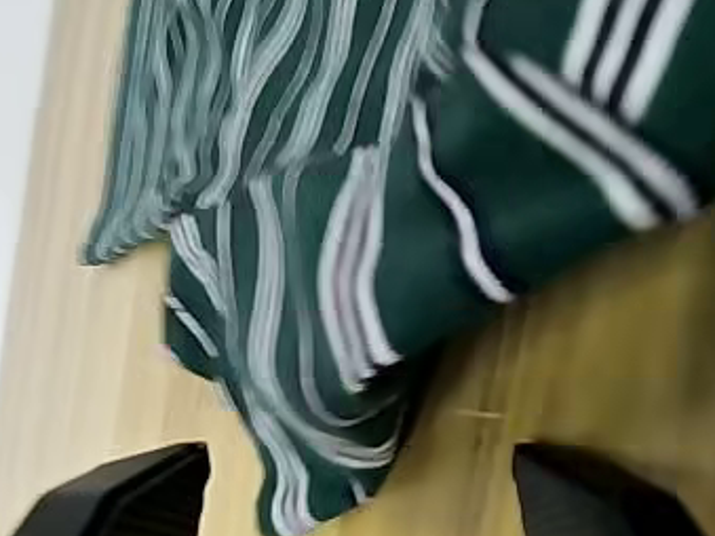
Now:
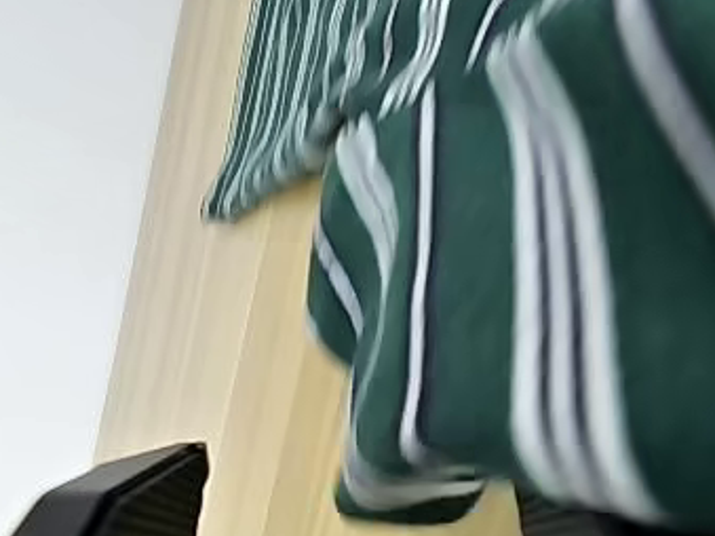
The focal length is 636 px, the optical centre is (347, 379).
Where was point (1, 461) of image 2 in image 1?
out of view
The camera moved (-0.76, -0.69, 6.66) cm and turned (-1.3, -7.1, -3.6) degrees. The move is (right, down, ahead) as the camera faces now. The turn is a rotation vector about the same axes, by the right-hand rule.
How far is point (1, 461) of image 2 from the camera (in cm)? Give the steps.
Same point in image 1: out of view, so can't triangulate
Depth ≈ 59.5 cm
